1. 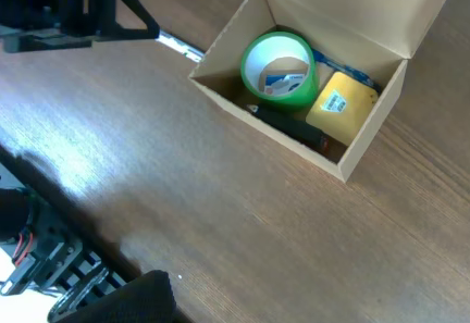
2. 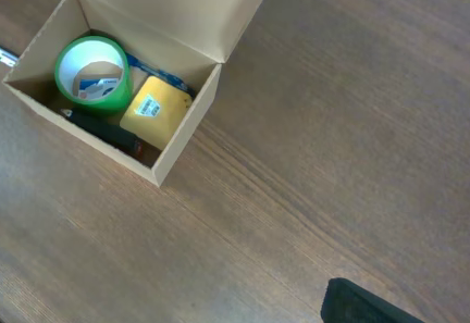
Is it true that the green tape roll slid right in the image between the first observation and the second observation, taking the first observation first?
no
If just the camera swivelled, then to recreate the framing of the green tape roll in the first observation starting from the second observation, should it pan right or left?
left
